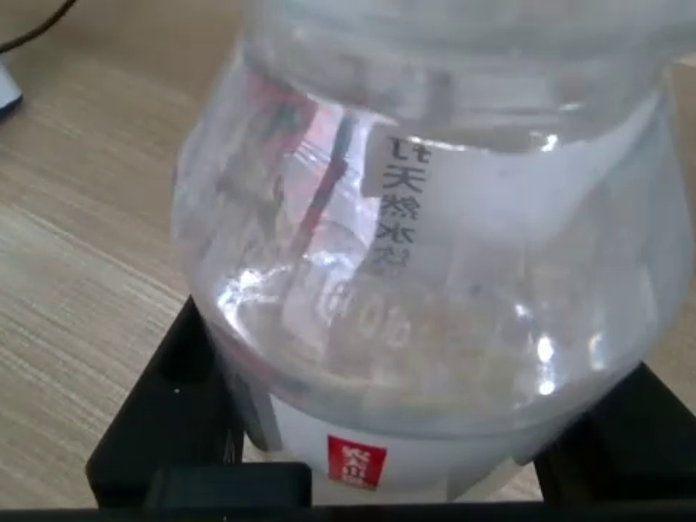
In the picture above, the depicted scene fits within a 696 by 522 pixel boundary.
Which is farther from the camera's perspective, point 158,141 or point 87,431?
point 158,141

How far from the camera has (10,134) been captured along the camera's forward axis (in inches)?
11.82

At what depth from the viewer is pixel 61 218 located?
271 millimetres

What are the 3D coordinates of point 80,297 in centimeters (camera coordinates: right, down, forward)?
(-14.3, 2.0, 24.6)

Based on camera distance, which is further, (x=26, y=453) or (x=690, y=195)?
(x=690, y=195)

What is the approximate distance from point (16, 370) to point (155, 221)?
10.5 cm

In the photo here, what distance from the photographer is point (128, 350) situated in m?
0.23

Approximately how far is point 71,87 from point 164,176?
0.357 ft

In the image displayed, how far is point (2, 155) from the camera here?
0.29 metres

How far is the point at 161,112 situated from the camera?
12.40 inches

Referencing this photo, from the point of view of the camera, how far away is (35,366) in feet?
0.74

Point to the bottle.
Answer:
(448,247)

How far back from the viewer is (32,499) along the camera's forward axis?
0.20m

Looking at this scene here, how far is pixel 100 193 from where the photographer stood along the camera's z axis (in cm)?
28.1

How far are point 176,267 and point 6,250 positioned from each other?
0.10 meters

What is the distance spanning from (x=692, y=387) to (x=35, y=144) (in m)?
0.41

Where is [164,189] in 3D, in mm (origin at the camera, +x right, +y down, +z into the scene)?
(-113, -44, 286)
